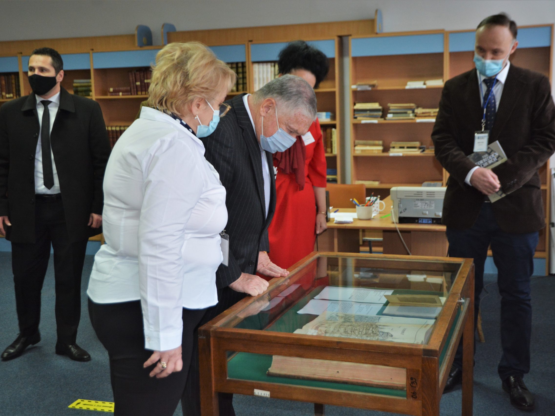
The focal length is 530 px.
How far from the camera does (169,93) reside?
135 centimetres

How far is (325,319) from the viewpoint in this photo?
150 centimetres

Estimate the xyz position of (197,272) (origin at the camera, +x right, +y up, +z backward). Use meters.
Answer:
(-0.21, -0.17, -1.39)

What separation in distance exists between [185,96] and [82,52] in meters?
5.49

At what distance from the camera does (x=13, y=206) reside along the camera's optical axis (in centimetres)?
308

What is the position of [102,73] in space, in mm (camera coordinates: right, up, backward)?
(-2134, 1637, -6450)

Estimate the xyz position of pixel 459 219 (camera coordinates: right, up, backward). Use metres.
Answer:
(0.88, -0.06, -2.60)

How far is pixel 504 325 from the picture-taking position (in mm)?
2639

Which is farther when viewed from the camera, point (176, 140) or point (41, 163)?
point (41, 163)

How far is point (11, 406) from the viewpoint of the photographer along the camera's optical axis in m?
2.68

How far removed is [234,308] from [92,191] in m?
1.99

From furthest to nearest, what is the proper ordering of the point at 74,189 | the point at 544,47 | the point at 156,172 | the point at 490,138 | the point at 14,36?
1. the point at 14,36
2. the point at 544,47
3. the point at 74,189
4. the point at 490,138
5. the point at 156,172

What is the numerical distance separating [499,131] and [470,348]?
3.37ft

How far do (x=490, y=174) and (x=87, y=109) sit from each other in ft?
7.38

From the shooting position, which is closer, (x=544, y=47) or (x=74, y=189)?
(x=74, y=189)

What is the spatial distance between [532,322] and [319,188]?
1939 millimetres

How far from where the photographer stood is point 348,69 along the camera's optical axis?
594cm

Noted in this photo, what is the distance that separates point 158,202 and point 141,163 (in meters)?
0.10

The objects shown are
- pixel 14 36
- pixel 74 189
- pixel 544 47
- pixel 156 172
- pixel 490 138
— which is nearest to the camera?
pixel 156 172

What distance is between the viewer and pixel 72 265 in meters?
3.14

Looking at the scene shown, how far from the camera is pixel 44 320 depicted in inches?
157

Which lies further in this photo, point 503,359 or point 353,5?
point 353,5

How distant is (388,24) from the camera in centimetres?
579
